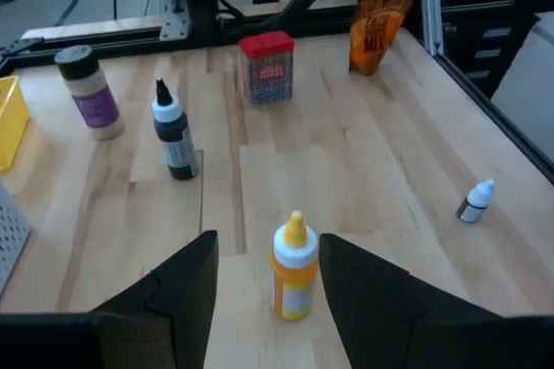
> Align with the white cap located at (x=480, y=195): left or right?
A: left
B: right
B
> Align with the small yellow dropper bottle located at (x=293, y=251): left or right?
A: left
B: right
B
> Align with the purple label located at (x=97, y=108): left or right?
A: right
B: left
B
> Align with the tiny dark bottle located at (x=170, y=121): left or right?
A: right
B: left
B
> What vertical jog, in the gripper frame, puts the fingertips in line with the tiny dark bottle located at (x=170, y=121)? (Unit: inches)
0.2 inches up.
> How far must you still advance to be level with the white cap located at (x=480, y=195)?
A: 12.1 inches
B: 2.3 inches
C: 4.0 inches
D: 7.0 inches
D
> Is the red paprika box located at (x=267, y=49) inside 10 inches of the manipulator's finger tips?
A: Yes
B: No
B
> Robot, how far forward along the gripper's pointing direction is the tiny dark bottle located at (x=170, y=121) from your fingertips?
A: 16.5 inches
B: 9.1 inches
C: 29.9 inches
D: 54.0 inches
B
